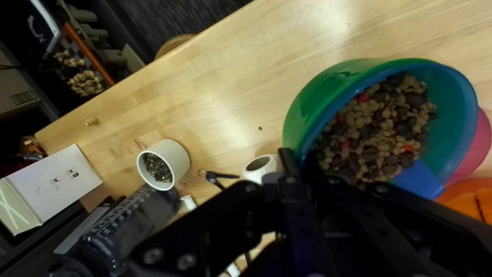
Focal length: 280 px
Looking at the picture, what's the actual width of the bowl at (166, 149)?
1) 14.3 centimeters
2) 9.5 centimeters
2
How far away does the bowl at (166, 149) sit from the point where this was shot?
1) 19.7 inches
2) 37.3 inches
1
